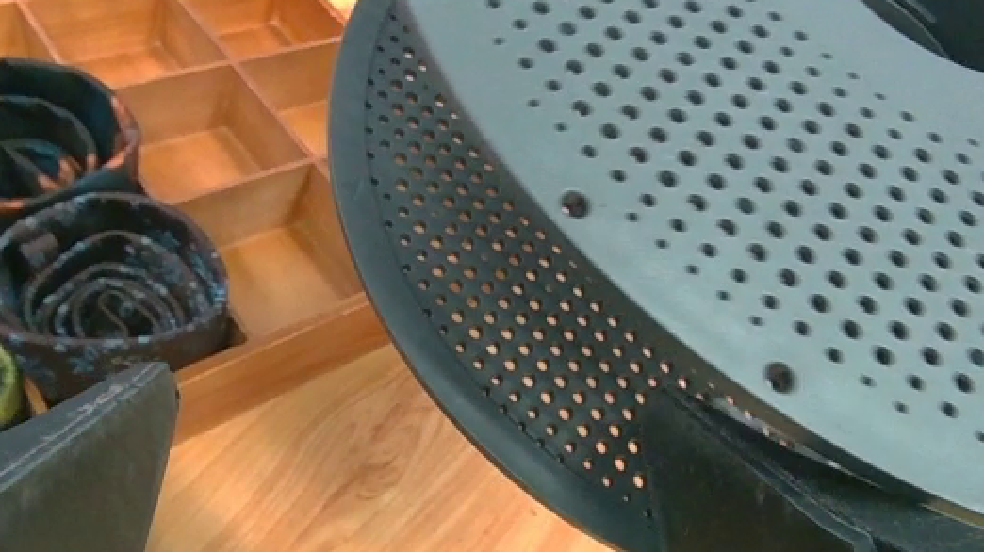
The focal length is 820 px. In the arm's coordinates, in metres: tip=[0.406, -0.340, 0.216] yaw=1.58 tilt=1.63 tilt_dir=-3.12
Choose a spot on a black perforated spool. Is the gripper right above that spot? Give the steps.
Black perforated spool: pixel (826, 106)
Going straight down, the gripper lands at: (406, 393)
Gap right in the picture ≈ 0.044 m
Gap up in the picture ≈ 0.007 m
Picture right, in the arm's axes = (cos(yaw), sin(yaw)) = (cos(1.58), sin(1.58)) = (-0.009, 1.000)
Picture up, in the arm's axes = (-sin(yaw), cos(yaw)) = (-1.000, -0.009)
Move = gap right × picture right + gap up × picture up = 0.044 × (-0.009, 1.000) + 0.007 × (-1.000, -0.009) = (-0.007, 0.044) m
New position = tip + move = (0.406, -0.340) + (-0.007, 0.044) = (0.399, -0.296) m
Length of the move = √((-0.007)² + 0.044²) = 0.045 m
Lined up (within 0.02 m)? 0.045 ≥ 0.02, so no
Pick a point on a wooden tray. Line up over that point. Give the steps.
Wooden tray: pixel (210, 44)
Going straight down, the gripper lands at: (406, 393)
Gap right in the picture ≈ -0.090 m
Gap up in the picture ≈ 0.333 m
Picture right, in the arm's axes = (cos(yaw), sin(yaw)) = (cos(1.58), sin(1.58)) = (-0.009, 1.000)
Picture up, in the arm's axes = (-sin(yaw), cos(yaw)) = (-1.000, -0.009)
Move = gap right × picture right + gap up × picture up = -0.090 × (-0.009, 1.000) + 0.333 × (-1.000, -0.009) = (-0.332, -0.093) m
New position = tip + move = (0.406, -0.340) + (-0.332, -0.093) = (0.074, -0.433) m
Length of the move = √((-0.332)² + (-0.093)²) = 0.345 m
Lined up to begin with (within 0.02 m)? 0.345 ≥ 0.02, so no
